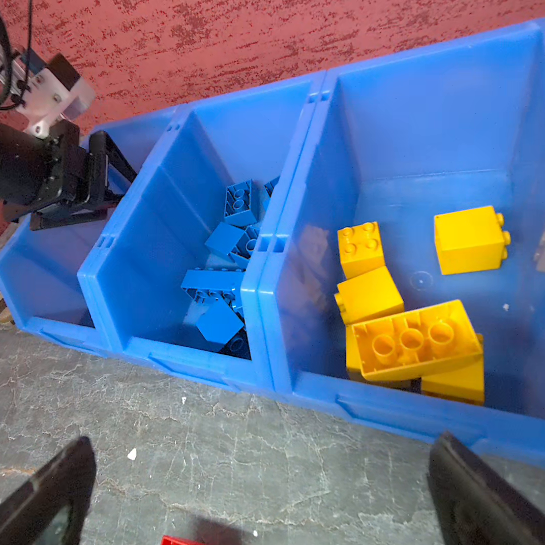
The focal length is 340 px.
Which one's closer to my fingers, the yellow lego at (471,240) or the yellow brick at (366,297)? The yellow brick.
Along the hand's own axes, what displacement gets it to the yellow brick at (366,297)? Right 0.077 m, down 0.043 m, forward 0.151 m.
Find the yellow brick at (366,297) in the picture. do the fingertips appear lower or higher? Lower.
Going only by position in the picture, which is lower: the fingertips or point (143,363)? The fingertips.
